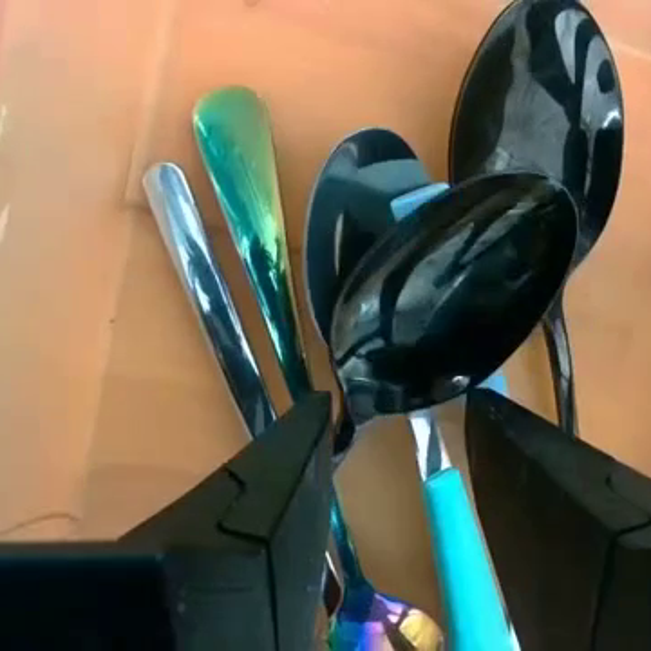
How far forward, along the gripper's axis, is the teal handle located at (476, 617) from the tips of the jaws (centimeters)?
~2.2 cm.
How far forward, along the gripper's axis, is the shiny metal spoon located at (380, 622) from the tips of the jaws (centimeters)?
~2.1 cm.
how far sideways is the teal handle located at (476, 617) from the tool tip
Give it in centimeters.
Right by 2.2 cm.
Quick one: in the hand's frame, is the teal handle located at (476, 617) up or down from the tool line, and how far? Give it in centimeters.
Down by 7.1 cm.
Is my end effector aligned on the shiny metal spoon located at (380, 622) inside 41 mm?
No.
